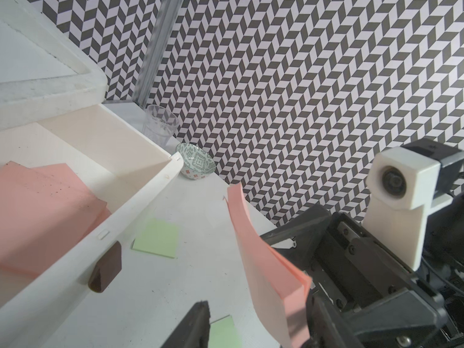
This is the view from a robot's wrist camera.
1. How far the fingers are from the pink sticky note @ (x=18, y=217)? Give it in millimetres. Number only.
198
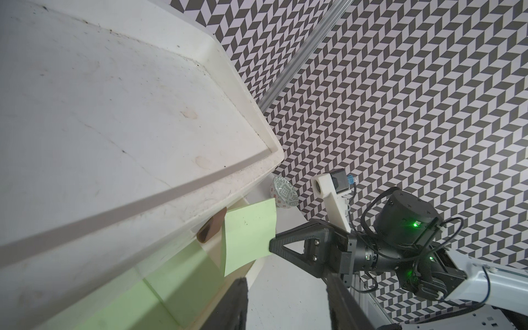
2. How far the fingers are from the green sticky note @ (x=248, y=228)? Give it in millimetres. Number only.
128
